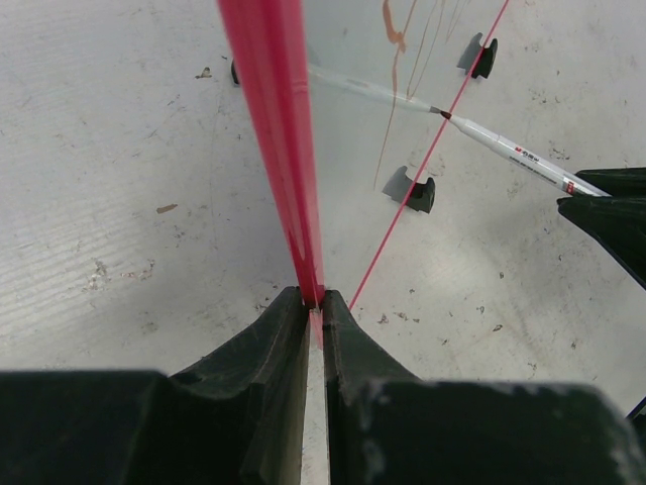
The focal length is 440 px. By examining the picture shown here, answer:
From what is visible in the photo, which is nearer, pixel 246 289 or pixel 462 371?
pixel 246 289

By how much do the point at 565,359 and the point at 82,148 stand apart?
420mm

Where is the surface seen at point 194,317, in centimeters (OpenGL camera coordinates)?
(-7.8, -4.6, -26.6)

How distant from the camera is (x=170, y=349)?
0.849ft

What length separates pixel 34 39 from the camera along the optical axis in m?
0.247

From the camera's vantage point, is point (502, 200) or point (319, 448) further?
point (502, 200)

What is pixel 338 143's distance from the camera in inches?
12.65

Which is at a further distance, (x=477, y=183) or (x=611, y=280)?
(x=611, y=280)

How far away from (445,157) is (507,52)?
0.438 feet

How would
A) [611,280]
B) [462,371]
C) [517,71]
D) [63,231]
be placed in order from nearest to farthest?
[63,231], [462,371], [517,71], [611,280]

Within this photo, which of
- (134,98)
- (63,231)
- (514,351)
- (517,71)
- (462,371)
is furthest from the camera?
(517,71)

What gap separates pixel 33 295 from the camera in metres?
0.234

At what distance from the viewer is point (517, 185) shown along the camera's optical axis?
1.277 feet

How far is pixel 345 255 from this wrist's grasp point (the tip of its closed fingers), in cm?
16.5

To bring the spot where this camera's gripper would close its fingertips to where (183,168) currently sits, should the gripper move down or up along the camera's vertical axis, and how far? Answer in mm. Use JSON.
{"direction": "up", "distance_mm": 65}

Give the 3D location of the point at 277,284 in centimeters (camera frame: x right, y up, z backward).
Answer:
(-3.0, -2.8, -28.9)

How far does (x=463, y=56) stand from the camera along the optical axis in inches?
14.90

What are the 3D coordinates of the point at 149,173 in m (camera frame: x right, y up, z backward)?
(-0.104, 0.042, -0.264)

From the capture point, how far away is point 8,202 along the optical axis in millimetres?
234

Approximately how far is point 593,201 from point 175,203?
0.242 m

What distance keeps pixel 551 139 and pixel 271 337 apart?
41.0 centimetres

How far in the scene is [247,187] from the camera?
0.288 meters

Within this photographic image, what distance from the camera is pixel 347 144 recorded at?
324 mm

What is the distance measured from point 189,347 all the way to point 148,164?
0.113 metres

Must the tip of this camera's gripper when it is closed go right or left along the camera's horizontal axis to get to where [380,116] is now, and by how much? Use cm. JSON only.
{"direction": "right", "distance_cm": 4.7}

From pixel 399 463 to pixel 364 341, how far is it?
0.067 metres

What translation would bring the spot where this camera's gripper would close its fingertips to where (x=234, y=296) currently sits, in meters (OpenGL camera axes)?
(-0.053, -0.015, -0.128)
